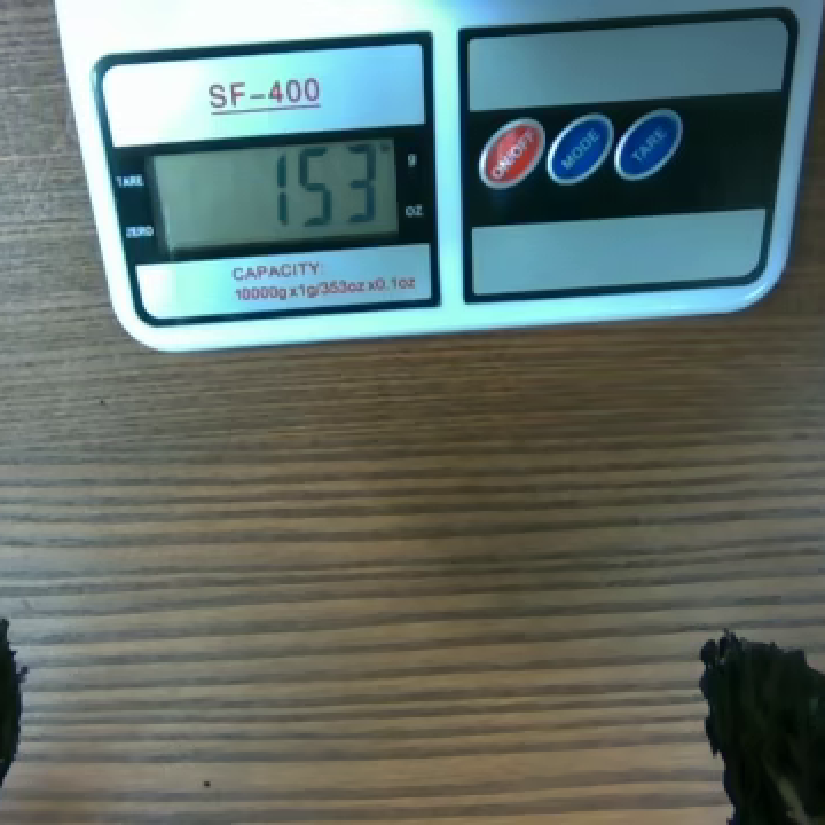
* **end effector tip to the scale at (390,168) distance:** 10 centimeters
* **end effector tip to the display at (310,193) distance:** 10 centimeters
